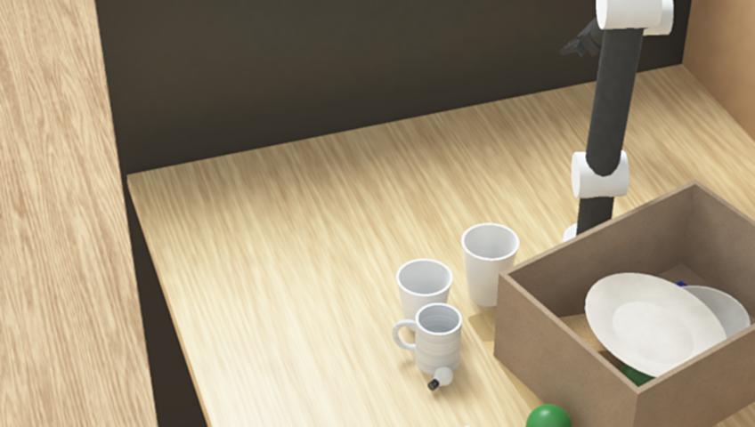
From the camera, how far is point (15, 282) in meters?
3.482

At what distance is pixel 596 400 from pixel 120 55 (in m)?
1.008

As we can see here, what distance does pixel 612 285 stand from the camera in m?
2.172

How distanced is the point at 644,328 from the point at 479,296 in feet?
0.923

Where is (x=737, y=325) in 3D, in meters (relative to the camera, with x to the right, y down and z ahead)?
(0.560, 0.174, 2.206)

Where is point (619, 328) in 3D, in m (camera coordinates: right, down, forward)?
(0.360, 0.172, 2.116)

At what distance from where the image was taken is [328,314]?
2.276 m

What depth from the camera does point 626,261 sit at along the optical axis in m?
2.264

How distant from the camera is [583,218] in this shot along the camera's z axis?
2.320m

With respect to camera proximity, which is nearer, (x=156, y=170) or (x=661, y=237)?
(x=661, y=237)

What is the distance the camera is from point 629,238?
2235 mm

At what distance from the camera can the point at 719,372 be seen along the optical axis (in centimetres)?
200.6

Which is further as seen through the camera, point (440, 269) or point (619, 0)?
point (440, 269)

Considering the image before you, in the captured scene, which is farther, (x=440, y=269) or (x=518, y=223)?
(x=518, y=223)

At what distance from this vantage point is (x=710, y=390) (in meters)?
2.019

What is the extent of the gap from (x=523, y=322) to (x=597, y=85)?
0.375 metres

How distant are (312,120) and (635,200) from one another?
0.607 meters
